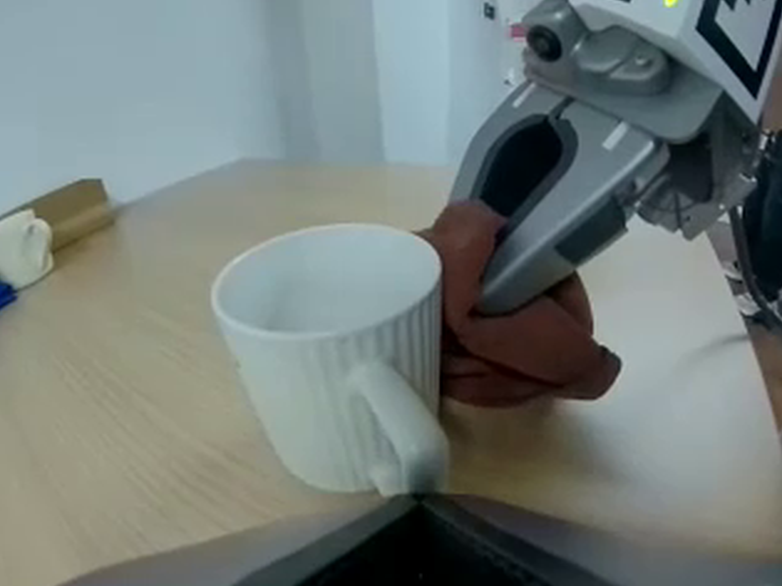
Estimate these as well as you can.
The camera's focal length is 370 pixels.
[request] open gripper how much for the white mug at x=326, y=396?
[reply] roughly 75 mm
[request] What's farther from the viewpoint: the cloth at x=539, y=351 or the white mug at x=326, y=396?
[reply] That's the cloth.
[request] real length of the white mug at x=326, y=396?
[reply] 121 mm or so.
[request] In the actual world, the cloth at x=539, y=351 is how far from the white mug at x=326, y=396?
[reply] That's roughly 88 mm.
